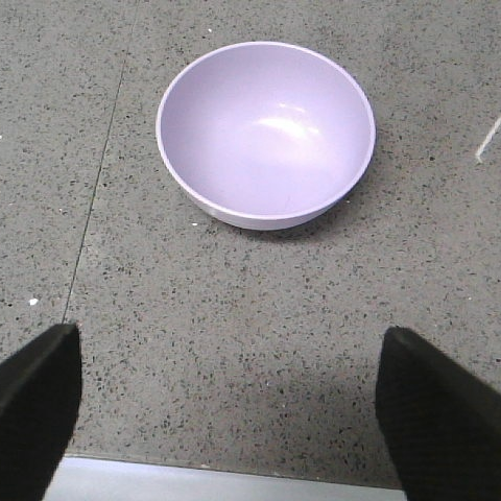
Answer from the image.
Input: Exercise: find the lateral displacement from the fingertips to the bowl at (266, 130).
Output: Approximately 0.025m right.
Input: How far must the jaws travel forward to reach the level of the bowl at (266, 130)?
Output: Close to 0.264m.
